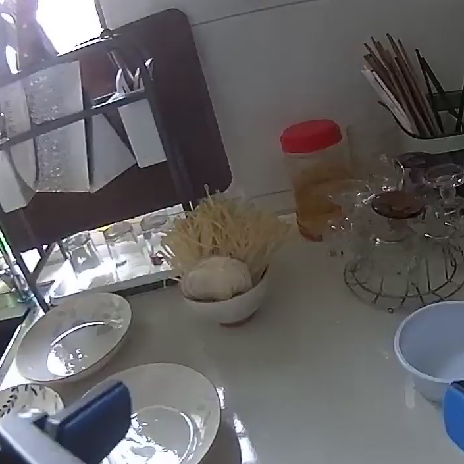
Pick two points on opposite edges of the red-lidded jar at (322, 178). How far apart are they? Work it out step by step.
Actual span ≈ 9.2 cm
Endpoints: (292, 185), (351, 172)
Apparent span = √((351 − 292)² + (185 − 172)²) = 60 px
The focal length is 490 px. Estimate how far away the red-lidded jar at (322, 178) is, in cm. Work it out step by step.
Depth = focal length × actual span / apparent span = 490 × 9.2 / 60 = 75.1 cm
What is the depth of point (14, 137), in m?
0.576
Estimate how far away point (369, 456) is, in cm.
42.0
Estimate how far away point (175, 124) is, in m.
0.685
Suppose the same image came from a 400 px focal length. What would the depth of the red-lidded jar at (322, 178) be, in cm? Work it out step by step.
Depth = focal length × actual span / apparent span = 400 × 9.2 / 60 = 61.3 cm
